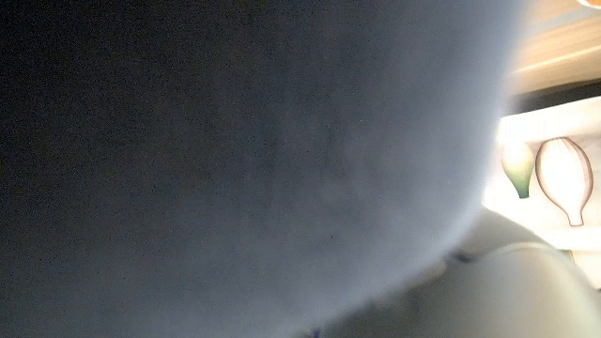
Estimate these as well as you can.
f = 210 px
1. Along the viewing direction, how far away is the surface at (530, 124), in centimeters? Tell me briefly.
The z-distance from the camera to the surface at (530, 124) is 33.9 centimeters.
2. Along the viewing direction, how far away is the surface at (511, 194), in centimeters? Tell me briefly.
The z-distance from the camera to the surface at (511, 194) is 34.4 centimeters.
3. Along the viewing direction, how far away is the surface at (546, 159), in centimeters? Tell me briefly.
The z-distance from the camera to the surface at (546, 159) is 33.1 centimeters.
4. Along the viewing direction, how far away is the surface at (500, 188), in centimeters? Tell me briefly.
The z-distance from the camera to the surface at (500, 188) is 34.6 centimeters.
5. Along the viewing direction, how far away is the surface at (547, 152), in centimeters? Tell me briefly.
The z-distance from the camera to the surface at (547, 152) is 33.2 centimeters.
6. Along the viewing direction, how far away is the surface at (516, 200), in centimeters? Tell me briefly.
The z-distance from the camera to the surface at (516, 200) is 34.2 centimeters.
